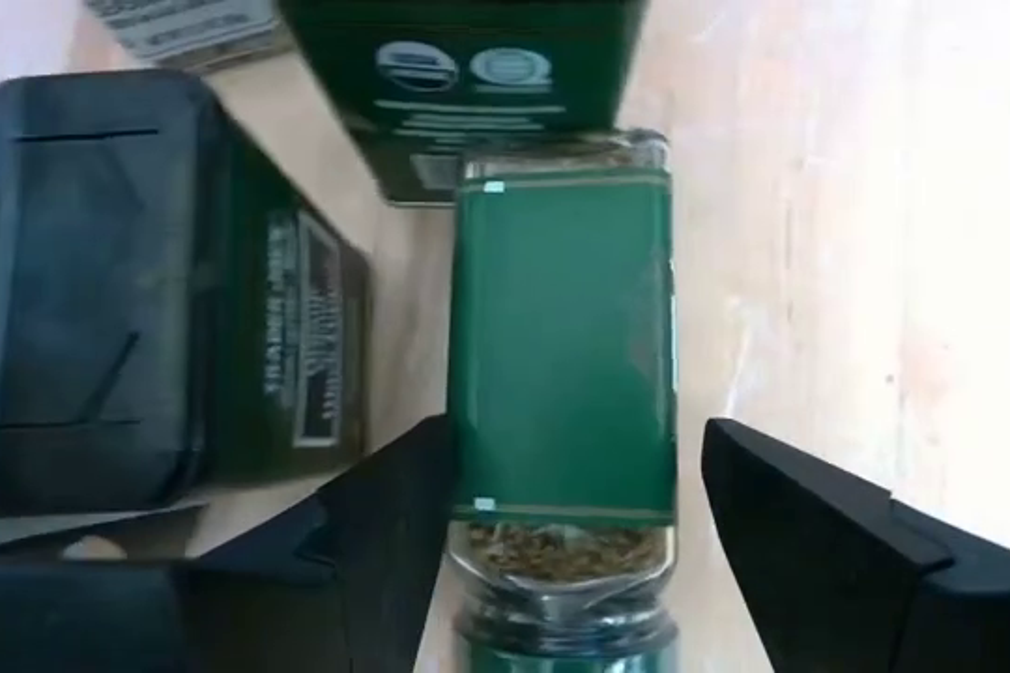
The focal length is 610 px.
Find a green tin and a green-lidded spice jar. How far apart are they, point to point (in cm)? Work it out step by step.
Green tin: pixel (447, 73), depth ≈ 9.5 cm
Green-lidded spice jar: pixel (563, 543), depth ≈ 10.4 cm
Offset in the image plane ≈ 8.0 cm
Depth offset = 10.4 − 9.5 = 0.9 cm
Distance = √(offset in the image plane² + depth offset²) = √(8.0² + 0.9²) = 8.1 cm
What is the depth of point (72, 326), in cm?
7.1
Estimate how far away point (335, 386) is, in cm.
12.4
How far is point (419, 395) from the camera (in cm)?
15.1
